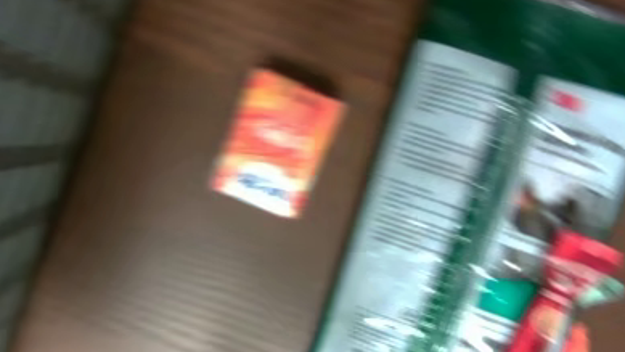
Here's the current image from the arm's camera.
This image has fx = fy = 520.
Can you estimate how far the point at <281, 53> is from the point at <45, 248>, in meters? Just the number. 0.196
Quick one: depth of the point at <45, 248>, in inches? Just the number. 12.7
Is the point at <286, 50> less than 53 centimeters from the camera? Yes
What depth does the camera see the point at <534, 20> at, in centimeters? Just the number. 30.9
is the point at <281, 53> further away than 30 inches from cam No
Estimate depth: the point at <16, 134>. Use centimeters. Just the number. 23.9
